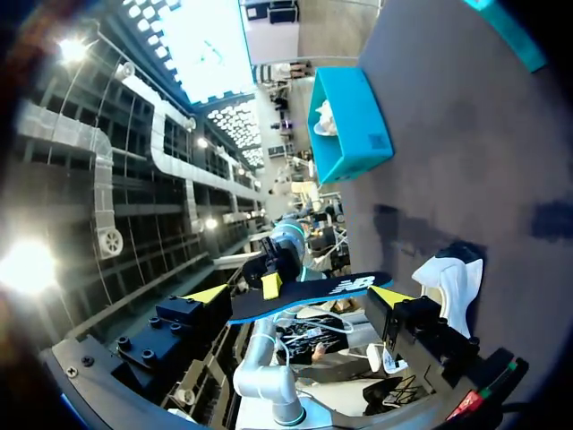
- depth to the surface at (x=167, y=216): 452.7 centimetres
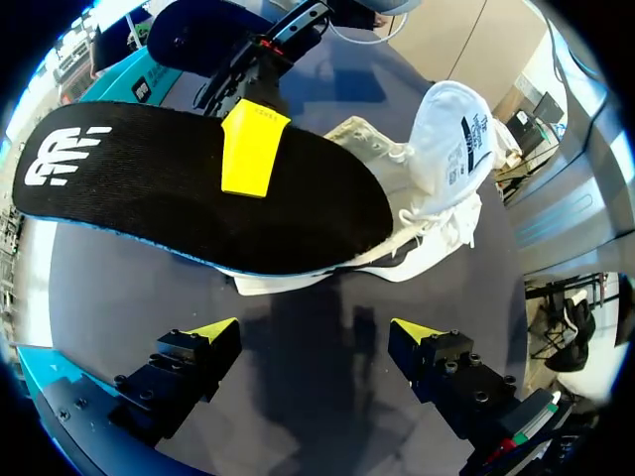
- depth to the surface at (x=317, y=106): 28.5 centimetres
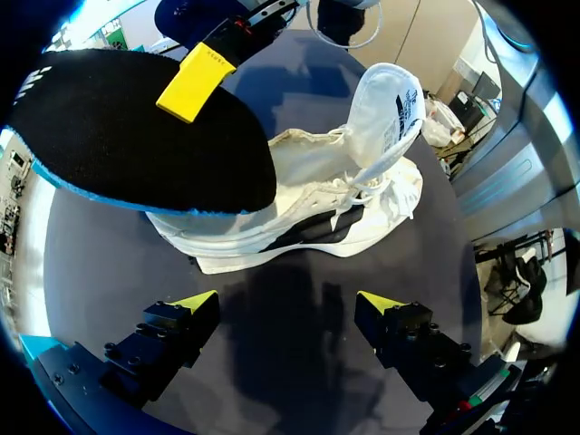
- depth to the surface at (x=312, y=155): 15.9 centimetres
